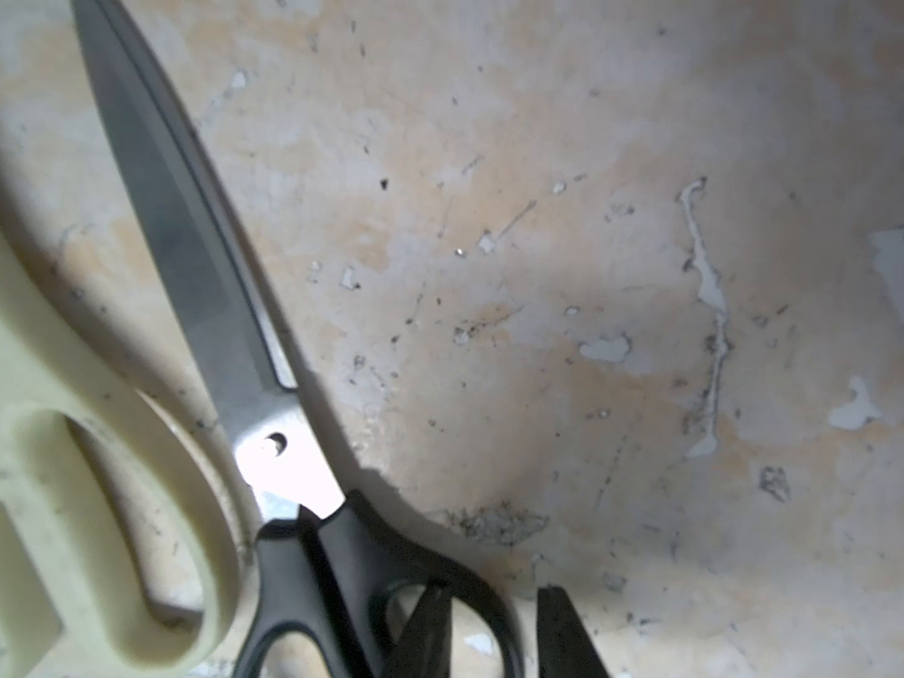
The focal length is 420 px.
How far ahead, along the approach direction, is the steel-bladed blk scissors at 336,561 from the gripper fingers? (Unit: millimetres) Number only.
6

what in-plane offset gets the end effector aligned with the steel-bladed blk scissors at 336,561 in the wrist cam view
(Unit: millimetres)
left: 35, then up: 8

